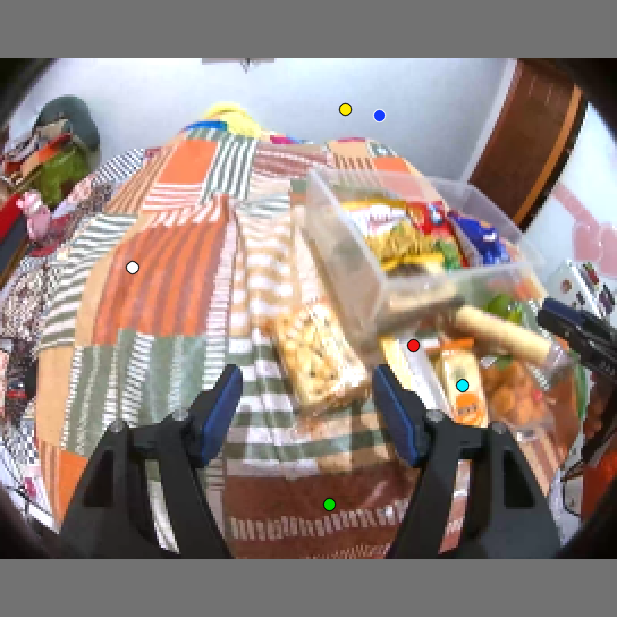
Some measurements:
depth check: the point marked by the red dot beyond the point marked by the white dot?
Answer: No
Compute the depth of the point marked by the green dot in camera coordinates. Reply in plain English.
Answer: Measured from the camera, the point marked by the green dot is 5 inches away.
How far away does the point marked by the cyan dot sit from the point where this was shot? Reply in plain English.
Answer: Measured from the camera, the point marked by the cyan dot is 5 inches away.
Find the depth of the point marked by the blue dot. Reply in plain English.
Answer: Looking through the camera, the point marked by the blue dot is about 46 inches away.
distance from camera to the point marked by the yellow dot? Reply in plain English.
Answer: The distance between the lens and the point marked by the yellow dot is 44 inches.
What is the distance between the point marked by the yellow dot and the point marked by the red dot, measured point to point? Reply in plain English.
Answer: The real-world distance between the point marked by the yellow dot and the point marked by the red dot is approximately 64 inches.
